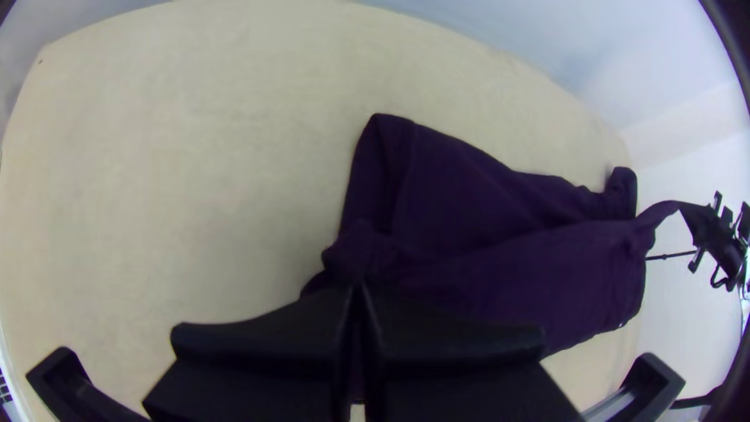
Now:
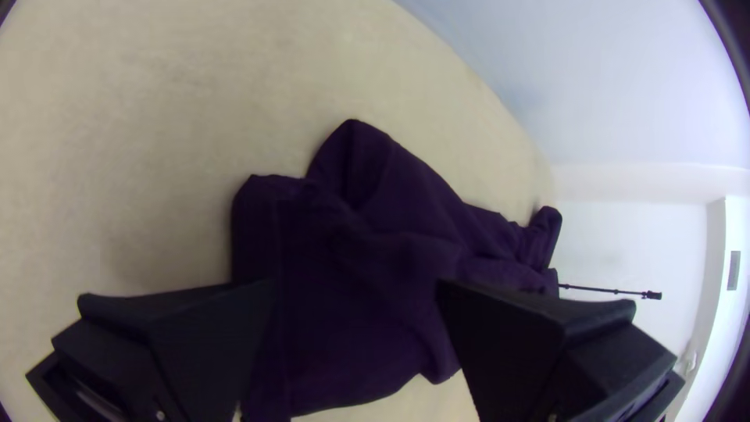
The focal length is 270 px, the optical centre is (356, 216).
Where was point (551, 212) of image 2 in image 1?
[625, 173]
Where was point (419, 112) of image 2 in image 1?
[449, 99]
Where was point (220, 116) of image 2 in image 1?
[274, 137]
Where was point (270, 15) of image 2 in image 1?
[294, 55]
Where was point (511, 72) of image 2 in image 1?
[542, 42]
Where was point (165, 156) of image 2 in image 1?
[237, 172]
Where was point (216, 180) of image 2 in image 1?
[280, 183]
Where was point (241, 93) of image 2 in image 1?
[287, 117]
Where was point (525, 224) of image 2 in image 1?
[599, 190]
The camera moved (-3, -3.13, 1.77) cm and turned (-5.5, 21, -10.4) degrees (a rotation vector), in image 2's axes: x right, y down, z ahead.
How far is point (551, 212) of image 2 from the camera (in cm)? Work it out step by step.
In image 1: (625, 173)
Lens distortion: too large to triangulate
Depth by eye ~ 42.1 cm
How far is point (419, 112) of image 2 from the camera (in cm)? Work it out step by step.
In image 1: (449, 99)
Lens distortion: too large to triangulate
Depth by eye ~ 20.9 cm
